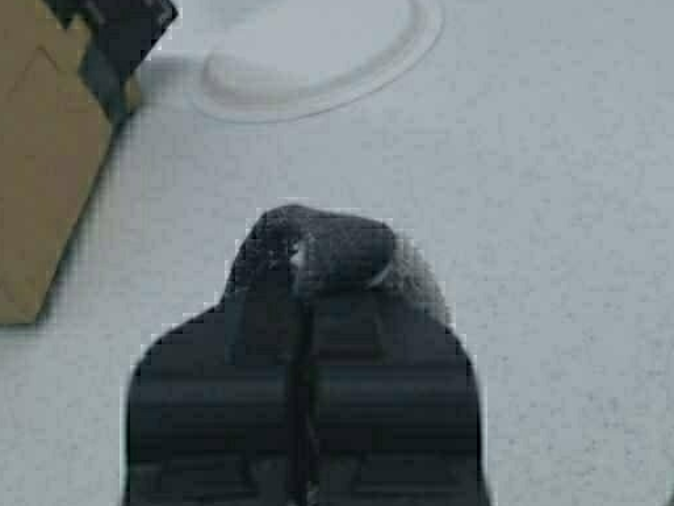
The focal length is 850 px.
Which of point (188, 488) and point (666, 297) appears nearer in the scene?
point (188, 488)

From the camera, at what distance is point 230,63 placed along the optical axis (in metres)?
0.668

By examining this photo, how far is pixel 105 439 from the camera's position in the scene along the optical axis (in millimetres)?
414

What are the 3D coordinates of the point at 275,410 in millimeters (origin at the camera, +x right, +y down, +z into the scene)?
(-7, 19, 102)

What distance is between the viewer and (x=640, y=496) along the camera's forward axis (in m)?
0.317

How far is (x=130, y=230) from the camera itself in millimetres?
544

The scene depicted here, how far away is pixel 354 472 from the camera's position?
105mm

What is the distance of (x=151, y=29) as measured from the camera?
65.6 cm

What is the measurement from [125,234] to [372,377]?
45.7 centimetres

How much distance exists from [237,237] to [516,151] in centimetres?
17.3

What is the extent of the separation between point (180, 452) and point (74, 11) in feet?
1.850

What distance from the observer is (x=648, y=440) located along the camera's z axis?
33.3cm

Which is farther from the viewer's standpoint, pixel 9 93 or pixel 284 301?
pixel 9 93

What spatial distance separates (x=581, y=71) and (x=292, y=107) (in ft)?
0.653

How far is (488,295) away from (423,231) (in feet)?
0.210

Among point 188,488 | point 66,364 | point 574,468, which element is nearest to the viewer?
point 188,488

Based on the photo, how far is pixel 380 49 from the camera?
0.621 m

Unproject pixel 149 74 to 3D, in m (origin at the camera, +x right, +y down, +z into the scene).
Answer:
(-0.159, -0.151, 0.713)

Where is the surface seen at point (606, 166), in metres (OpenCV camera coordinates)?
(0.148, -0.048, 0.463)

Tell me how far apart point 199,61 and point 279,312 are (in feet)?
2.025

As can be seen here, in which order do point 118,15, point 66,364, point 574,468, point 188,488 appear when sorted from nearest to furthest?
point 188,488, point 574,468, point 66,364, point 118,15

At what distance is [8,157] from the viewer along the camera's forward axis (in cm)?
50.1

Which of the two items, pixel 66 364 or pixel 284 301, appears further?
pixel 66 364
